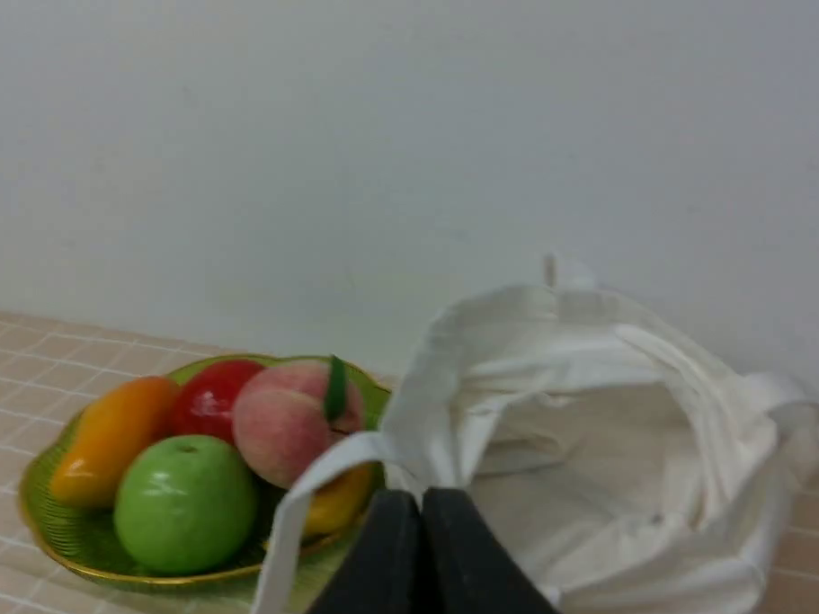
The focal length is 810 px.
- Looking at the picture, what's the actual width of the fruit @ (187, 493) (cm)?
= 8.1
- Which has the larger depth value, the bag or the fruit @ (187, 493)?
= bag
